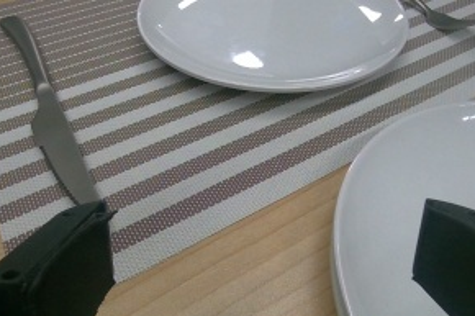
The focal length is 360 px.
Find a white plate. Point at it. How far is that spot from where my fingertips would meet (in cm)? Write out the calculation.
Where the fingertips would meet: at (255, 219), depth ≈ 11.4 cm
White plate: at (261, 45), depth ≈ 26.2 cm
Ahead = object depth - fingertip depth = 26.2 - 11.4 = 14.8 cm
Right of the fingertips ≈ 1.7 cm
Down from the fingertips ≈ -11.9 cm
Total distance = sqrt(ahead^2 + right^2 + down^2) = sqrt(14.8^2 + 1.7^2 + (-11.9)^2) = 19.1 cm
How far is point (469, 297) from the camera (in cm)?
7.7
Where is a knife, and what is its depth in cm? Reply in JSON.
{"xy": [51, 130], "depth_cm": 20.8}
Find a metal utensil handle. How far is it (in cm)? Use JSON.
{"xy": [13, 25], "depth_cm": 27.5}
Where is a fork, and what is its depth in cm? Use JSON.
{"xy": [439, 20], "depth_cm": 29.0}
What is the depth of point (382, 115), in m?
0.223
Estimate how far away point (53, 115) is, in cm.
21.6
